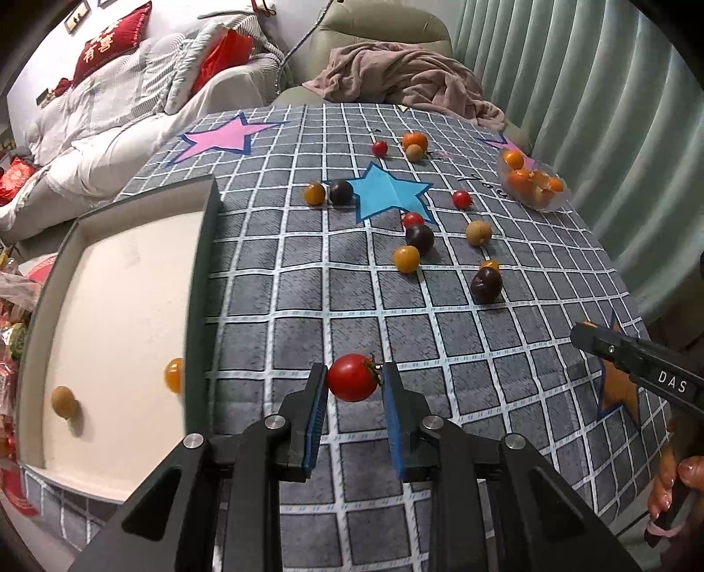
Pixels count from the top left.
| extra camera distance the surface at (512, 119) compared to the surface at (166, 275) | 66.3 cm. |
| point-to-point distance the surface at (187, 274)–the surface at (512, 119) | 133.1 cm. |
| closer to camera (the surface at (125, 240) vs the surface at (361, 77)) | The surface at (125, 240). |
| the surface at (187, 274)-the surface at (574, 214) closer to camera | The surface at (187, 274). |
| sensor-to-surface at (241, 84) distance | 61.5 cm. |
